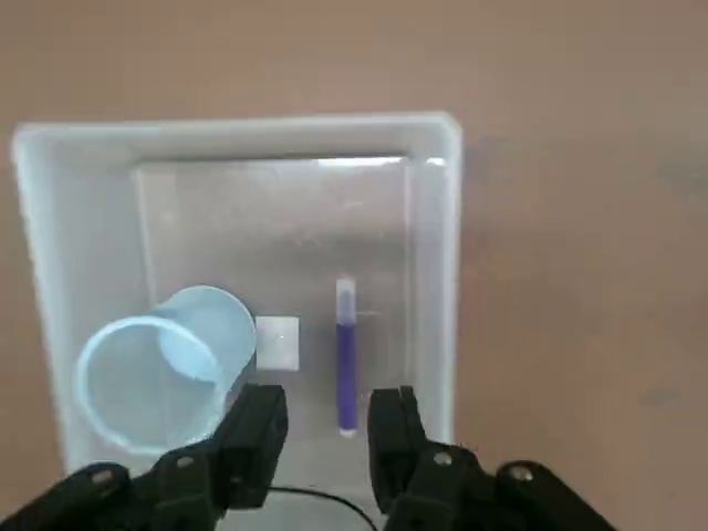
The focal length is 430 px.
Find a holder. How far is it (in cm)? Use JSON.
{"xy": [156, 375], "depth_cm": 34.7}
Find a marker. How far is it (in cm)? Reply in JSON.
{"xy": [345, 356], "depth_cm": 35.3}
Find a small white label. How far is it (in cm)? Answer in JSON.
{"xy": [278, 342], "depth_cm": 35.5}
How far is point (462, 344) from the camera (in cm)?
35.9
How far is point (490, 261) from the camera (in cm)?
34.7
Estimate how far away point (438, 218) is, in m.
0.26
